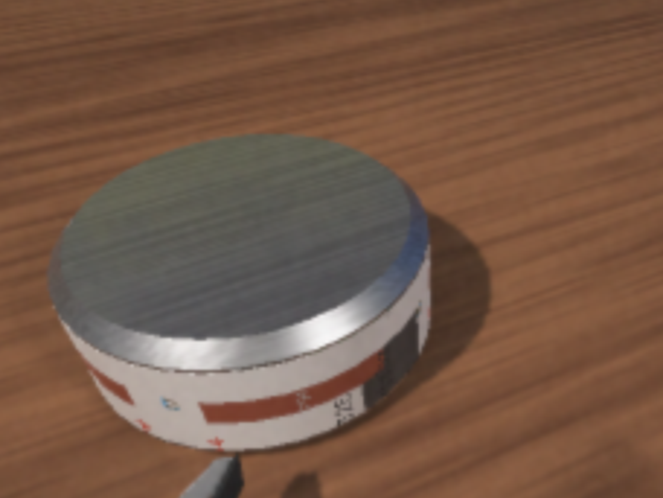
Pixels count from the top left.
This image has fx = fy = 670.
Prompt: How far do you reckon the surface at column 274, row 272 is from the can seen at column 245, row 289, in millimeters?
Response: 7 mm

Prompt: Please compute the straight-line distance between the surface at column 417, row 435 and the surface at column 88, row 94. Report lengths in millimeters.
Response: 214 mm

Prompt: Given the surface at column 88, row 94 and the surface at column 327, row 260, return the one farther from the camera.
Response: the surface at column 88, row 94

